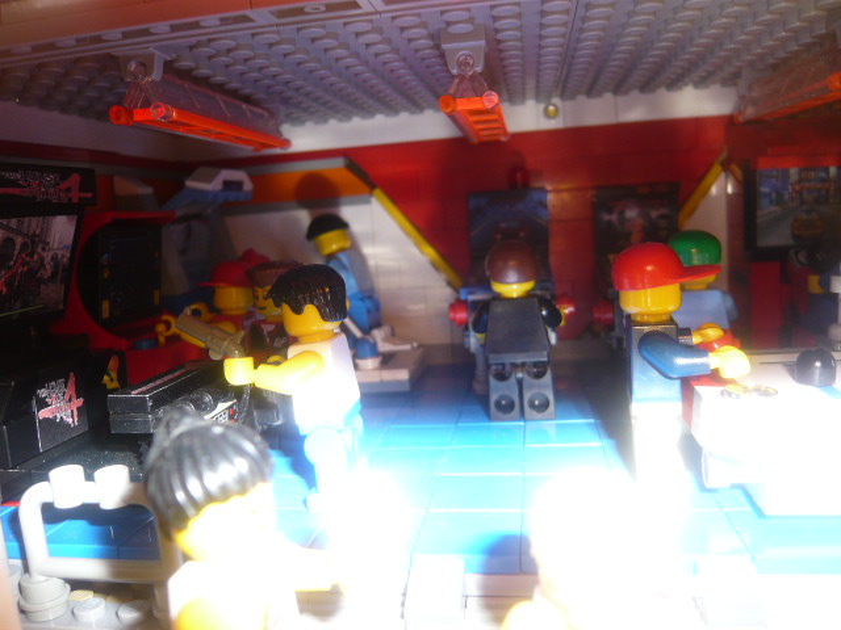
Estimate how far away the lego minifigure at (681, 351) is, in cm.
12.3
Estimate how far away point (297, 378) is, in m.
0.12
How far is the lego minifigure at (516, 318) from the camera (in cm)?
16.9
